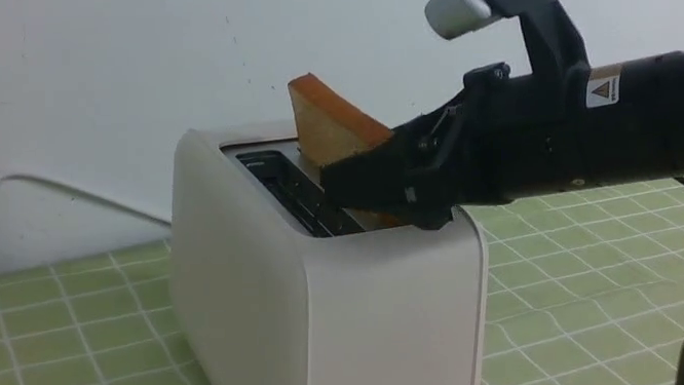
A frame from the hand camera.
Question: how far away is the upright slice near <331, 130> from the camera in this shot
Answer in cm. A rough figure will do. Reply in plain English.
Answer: About 51 centimeters.

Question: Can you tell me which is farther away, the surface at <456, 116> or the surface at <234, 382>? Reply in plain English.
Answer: The surface at <234, 382> is deeper.

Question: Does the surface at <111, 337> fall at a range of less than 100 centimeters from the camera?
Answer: yes

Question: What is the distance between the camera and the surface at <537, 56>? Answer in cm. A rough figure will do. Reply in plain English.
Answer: I'd say 43 centimeters.

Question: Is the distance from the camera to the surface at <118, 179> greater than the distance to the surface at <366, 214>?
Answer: yes

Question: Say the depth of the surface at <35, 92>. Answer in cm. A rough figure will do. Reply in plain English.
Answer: Estimated at 73 centimeters.

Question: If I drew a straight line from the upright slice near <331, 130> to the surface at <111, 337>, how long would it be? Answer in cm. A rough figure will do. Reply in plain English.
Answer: Around 27 centimeters.

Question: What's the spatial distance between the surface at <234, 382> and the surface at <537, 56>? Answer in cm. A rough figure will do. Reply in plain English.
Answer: ~26 centimeters

